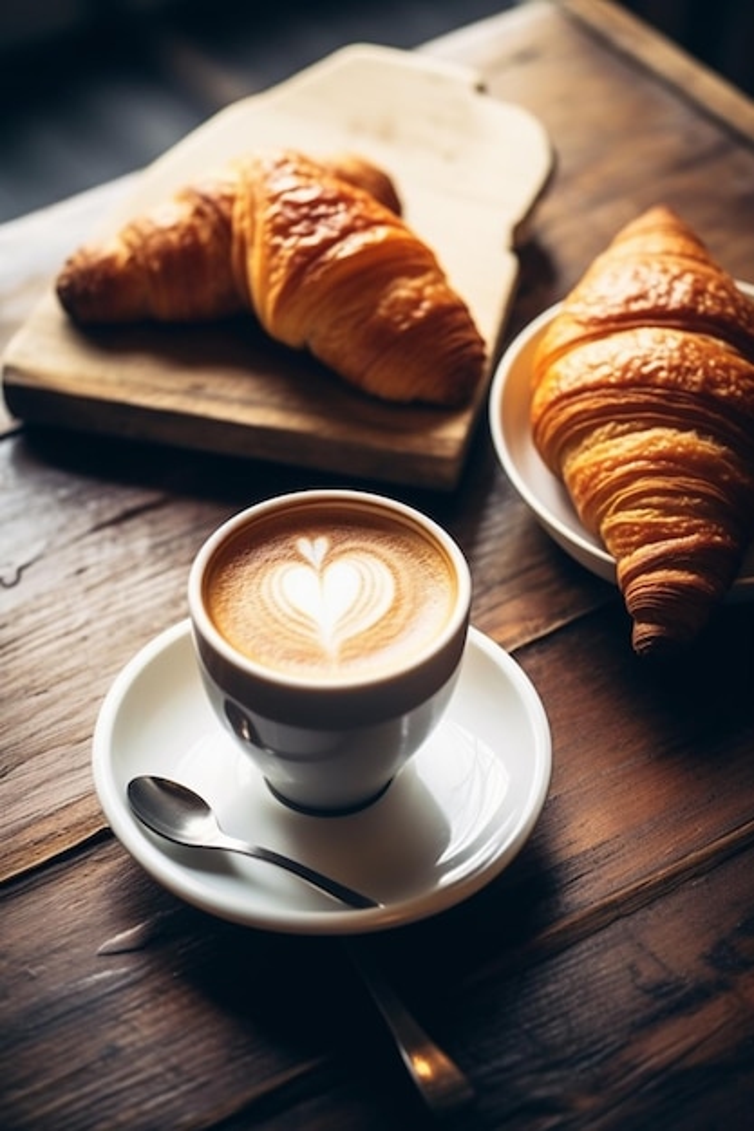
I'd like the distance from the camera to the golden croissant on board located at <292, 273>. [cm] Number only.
80.8
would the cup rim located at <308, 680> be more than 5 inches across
no
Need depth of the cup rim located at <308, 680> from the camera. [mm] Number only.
598
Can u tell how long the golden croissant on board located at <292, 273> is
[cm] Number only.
15.8
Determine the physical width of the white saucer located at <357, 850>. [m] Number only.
0.140
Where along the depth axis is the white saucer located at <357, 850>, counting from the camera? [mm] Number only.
639
